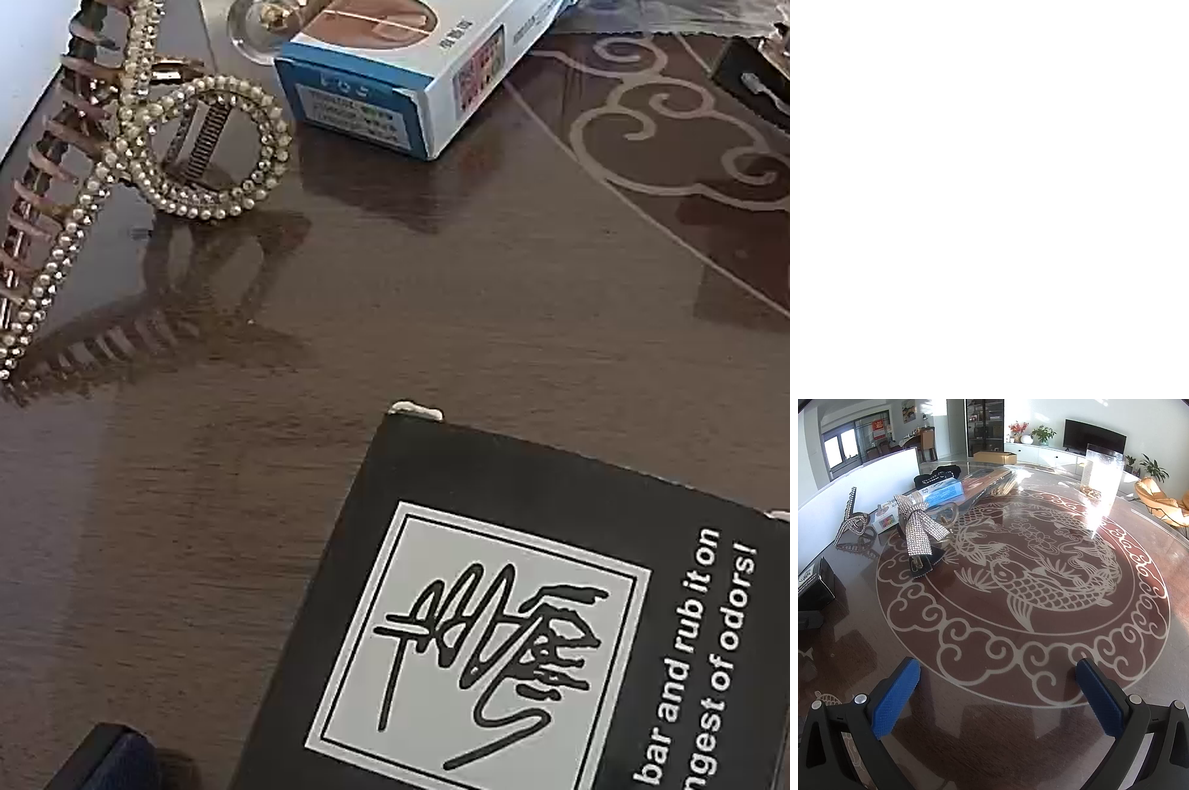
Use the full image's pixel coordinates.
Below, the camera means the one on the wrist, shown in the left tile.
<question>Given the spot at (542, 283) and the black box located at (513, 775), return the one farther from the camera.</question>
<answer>the spot at (542, 283)</answer>
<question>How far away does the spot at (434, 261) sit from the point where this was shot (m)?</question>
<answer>0.164 metres</answer>
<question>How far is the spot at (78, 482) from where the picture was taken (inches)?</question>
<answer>5.7 inches</answer>
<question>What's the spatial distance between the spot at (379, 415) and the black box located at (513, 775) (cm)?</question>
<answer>7.9 centimetres</answer>
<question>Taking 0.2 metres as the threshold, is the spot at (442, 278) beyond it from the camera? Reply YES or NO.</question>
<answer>NO</answer>
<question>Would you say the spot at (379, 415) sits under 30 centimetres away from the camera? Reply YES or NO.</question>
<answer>YES</answer>
